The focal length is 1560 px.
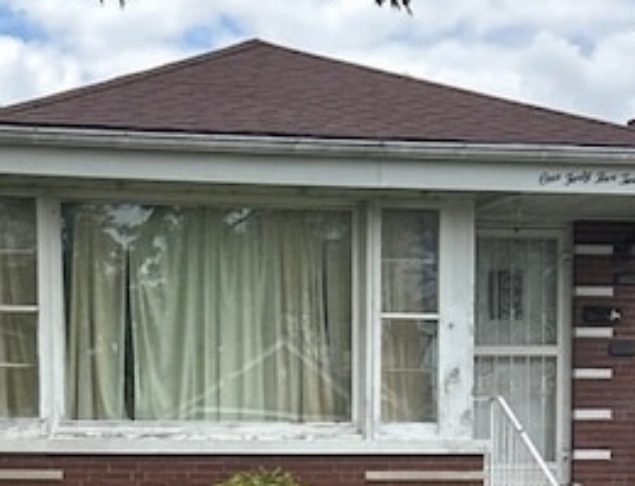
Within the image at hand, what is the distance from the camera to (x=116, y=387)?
457 inches

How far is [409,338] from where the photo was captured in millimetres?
12008

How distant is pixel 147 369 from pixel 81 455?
873 mm

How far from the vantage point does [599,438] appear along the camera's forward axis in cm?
1307

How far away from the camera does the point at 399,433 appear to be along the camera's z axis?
1183cm

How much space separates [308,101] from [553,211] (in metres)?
2.20

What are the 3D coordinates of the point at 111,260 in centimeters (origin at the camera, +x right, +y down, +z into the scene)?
(-154, 13, 1165)

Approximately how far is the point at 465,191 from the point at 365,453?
2082 millimetres

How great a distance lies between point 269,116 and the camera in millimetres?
11995

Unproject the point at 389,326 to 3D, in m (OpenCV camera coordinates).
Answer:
(0.55, 0.63, 11.94)

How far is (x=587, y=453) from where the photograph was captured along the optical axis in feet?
42.8

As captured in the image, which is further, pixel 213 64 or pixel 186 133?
pixel 213 64

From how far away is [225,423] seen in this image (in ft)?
38.5

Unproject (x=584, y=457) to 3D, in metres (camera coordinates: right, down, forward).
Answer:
(2.24, 1.80, 13.03)

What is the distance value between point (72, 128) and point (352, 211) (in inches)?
90.6

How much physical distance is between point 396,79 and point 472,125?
54.3 inches

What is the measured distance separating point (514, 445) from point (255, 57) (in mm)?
3970

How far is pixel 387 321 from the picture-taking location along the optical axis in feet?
39.1

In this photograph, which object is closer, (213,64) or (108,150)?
(108,150)

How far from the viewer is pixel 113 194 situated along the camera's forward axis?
11519mm
